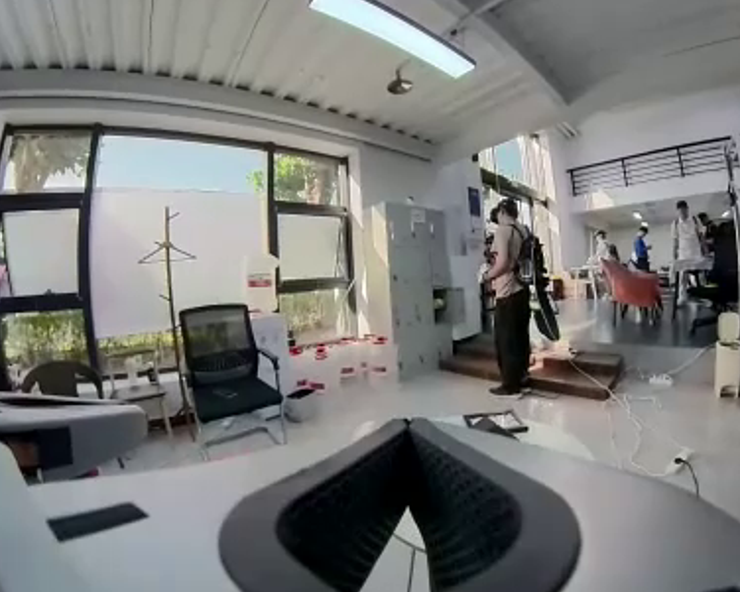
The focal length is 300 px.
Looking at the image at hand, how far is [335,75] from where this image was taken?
224.4 centimetres

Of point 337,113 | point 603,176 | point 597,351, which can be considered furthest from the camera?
point 603,176

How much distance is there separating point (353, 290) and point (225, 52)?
259.2 centimetres

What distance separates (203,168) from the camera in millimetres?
2582

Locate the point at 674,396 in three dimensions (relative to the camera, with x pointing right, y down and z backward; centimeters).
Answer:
(223.8, 80.5, -149.6)

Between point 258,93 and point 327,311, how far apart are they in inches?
92.78

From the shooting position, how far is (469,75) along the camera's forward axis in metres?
2.196

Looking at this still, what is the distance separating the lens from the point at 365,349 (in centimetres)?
289.5

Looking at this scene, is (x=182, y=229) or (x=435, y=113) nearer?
(x=182, y=229)

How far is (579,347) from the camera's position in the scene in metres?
2.485

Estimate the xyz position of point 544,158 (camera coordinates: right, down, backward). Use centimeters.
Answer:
(309.4, -250.4, -447.0)

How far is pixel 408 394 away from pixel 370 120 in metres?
2.938

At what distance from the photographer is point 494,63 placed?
1.986 m

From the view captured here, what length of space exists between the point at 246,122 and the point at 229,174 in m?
0.527

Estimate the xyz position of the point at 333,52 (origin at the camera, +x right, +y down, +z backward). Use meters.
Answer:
(-0.344, -1.896, -1.932)

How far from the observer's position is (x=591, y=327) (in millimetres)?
2960

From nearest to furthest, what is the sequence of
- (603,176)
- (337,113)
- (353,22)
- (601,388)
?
(353,22) < (601,388) < (337,113) < (603,176)

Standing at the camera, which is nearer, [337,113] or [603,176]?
[337,113]

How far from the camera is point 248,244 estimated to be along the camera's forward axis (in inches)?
112.52

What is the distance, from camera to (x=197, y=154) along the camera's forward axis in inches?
99.80

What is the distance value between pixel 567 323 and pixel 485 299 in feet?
3.857

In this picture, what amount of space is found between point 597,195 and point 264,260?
5.634 m
